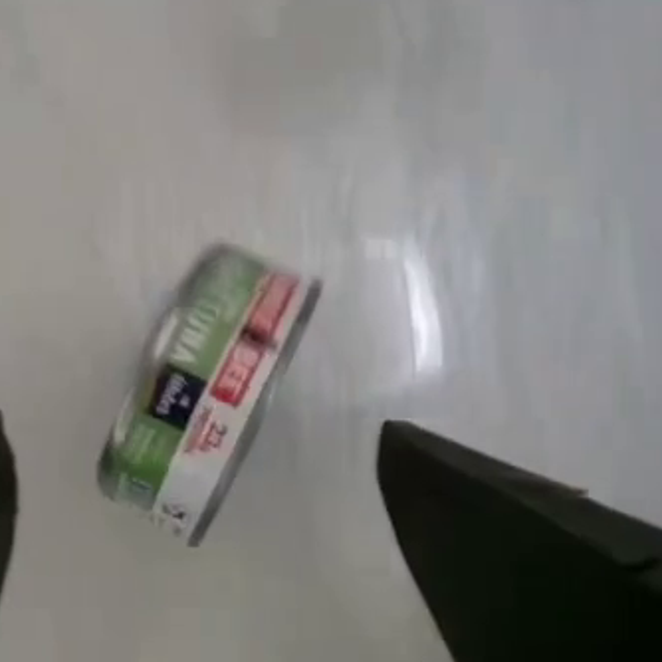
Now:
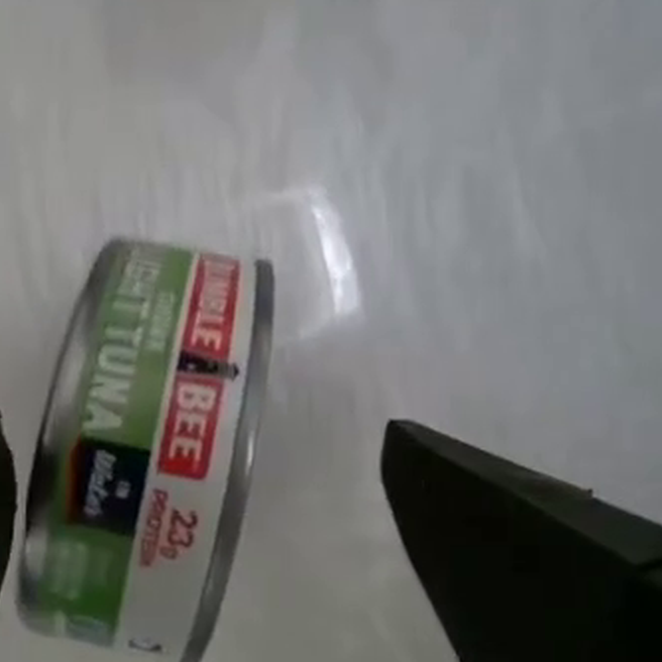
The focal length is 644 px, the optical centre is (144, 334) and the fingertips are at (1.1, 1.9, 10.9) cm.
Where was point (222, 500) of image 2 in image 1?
[245, 422]
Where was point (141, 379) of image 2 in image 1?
[212, 337]
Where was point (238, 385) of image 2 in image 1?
[275, 355]
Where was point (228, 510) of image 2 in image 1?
[250, 429]
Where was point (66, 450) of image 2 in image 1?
[155, 369]
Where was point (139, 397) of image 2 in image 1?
[208, 347]
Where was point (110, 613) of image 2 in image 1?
[156, 480]
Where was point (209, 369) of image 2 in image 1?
[258, 341]
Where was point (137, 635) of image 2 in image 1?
[170, 502]
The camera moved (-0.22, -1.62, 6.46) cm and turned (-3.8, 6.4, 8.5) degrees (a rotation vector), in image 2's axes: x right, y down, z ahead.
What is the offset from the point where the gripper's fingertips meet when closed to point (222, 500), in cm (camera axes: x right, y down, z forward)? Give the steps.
Match in image 1: (245, 422)
Lens distortion: small
With the camera's turn undone = (245, 422) rotated by (3.8, -6.4, -8.5) degrees = (181, 368)
Disparity in y = 368 − 500 = -132 px
Pixels from centre = 368 − 334 = 34 px
Depth = (focal length × move down − pixels from centre × move ahead) ÷ disparity = (644 × (-1.62) − 34 × 6.46) ÷ (-132) = (-1043.28 − 219.64) ÷ (-132) = -1262.92 ÷ (-132) = 9.6 cm
Right of the camera = (x − centre x) × depth ÷ focal length = (222 − 144) × 9.6 ÷ 644 = 1.2 cm
Down from the camera = (y − centre y) × depth ÷ focal length = (500 − 334) × 9.6 ÷ 644 = 2.5 cm
Offset = (right, down, depth) − fingertips = (1.2, 2.5, 9.6) − (1.1, 1.9, 10.9) = (0.1, 0.6, -1.3) cm
Is that point where the fingertips would close? yes
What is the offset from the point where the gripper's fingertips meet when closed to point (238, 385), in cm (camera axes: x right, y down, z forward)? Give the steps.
Match in image 1: (275, 355)
Lens distortion: small
With the camera's turn undone = (275, 355) rotated by (3.8, -6.4, -8.5) degrees = (200, 298)
Disparity in y = 298 − 385 = -87 px
Pixels from centre = 298 − 334 = -36 px
Depth = (focal length × move down − pixels from centre × move ahead) ÷ disparity = (644 × (-1.62) − (-36) × 6.46) ÷ (-87) = (-1043.28 − (-232.56)) ÷ (-87) = -810.72 ÷ (-87) = 9.3 cm
Right of the camera = (x − centre x) × depth ÷ focal length = (238 − 144) × 9.3 ÷ 644 = 1.4 cm
Down from the camera = (y − centre y) × depth ÷ focal length = (385 − 334) × 9.3 ÷ 644 = 0.7 cm
Offset = (right, down, depth) − fingertips = (1.4, 0.7, 9.3) − (1.1, 1.9, 10.9) = (0.3, -1.2, -1.6) cm
Is that point where the fingertips would close? maybe
